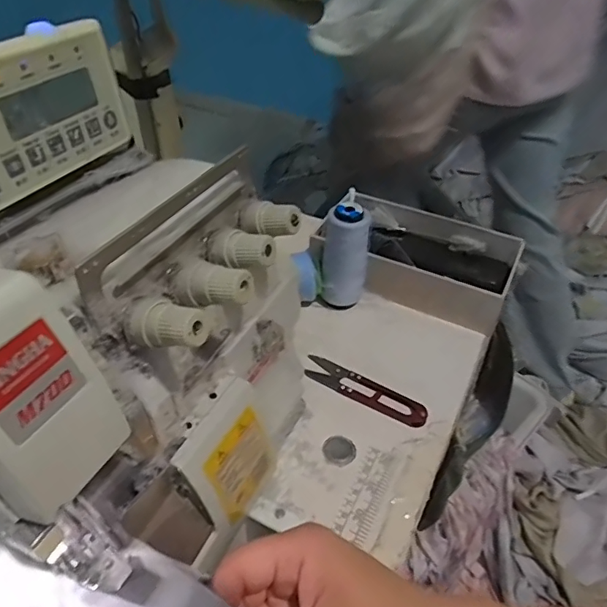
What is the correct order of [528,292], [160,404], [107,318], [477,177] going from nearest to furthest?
1. [107,318]
2. [160,404]
3. [528,292]
4. [477,177]

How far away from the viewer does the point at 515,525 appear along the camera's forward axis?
106.9cm

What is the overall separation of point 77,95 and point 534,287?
3.496 feet

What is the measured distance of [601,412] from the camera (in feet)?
4.077

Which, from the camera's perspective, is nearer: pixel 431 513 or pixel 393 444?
pixel 393 444

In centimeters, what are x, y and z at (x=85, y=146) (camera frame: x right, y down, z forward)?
(-12.6, -9.1, 29.6)

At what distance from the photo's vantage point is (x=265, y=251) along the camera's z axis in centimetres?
26.9

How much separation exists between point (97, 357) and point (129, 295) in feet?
0.117

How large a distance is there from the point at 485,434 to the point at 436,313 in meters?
0.130

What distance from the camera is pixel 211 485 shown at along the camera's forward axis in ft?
0.975

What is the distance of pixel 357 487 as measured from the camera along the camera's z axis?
0.388 metres

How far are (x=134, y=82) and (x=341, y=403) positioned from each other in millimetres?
433

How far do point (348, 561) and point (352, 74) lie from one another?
78.8 cm

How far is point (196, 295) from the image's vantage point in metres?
0.249

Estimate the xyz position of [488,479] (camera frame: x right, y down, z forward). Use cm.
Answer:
(30.8, 29.4, 85.1)

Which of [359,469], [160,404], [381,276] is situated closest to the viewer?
[160,404]

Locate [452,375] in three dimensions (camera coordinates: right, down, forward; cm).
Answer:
(13.9, 6.7, 47.7)

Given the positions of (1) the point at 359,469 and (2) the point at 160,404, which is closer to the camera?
(2) the point at 160,404

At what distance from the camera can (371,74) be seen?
0.822 meters

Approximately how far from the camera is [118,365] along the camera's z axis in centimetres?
23.6

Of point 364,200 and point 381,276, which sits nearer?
point 381,276

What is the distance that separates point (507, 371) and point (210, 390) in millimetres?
363

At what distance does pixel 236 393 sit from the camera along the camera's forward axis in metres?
0.321
